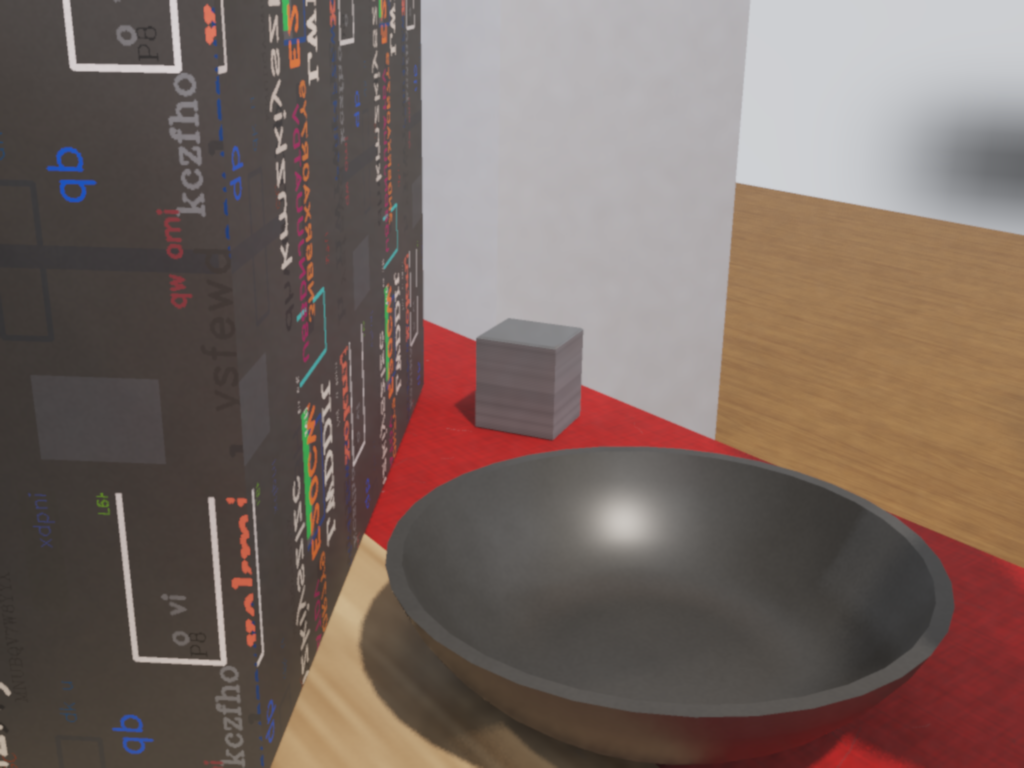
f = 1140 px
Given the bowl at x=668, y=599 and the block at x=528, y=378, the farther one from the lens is the block.
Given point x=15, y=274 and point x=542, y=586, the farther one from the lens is point x=542, y=586.
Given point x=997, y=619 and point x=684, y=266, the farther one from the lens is point x=684, y=266.
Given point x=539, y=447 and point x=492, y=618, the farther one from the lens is point x=539, y=447.
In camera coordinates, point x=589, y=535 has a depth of 24.9 centimetres.
